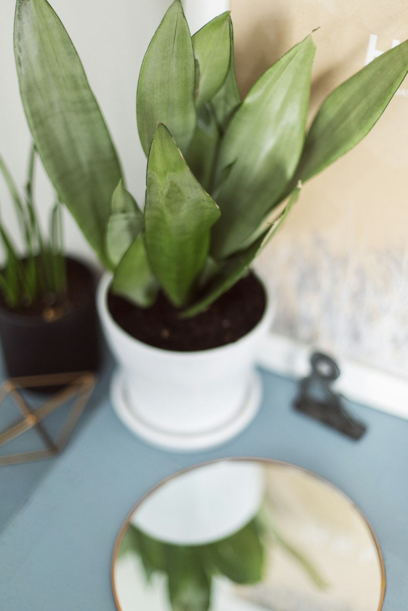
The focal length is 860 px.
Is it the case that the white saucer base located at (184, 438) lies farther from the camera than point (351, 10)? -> Yes
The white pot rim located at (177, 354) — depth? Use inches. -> 26.7 inches
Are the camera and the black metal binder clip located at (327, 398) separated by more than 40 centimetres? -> Yes
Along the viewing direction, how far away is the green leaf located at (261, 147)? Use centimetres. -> 63.8 centimetres
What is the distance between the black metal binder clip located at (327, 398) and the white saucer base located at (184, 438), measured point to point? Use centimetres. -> 14.1 centimetres
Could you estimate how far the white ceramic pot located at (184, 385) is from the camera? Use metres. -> 0.707 metres
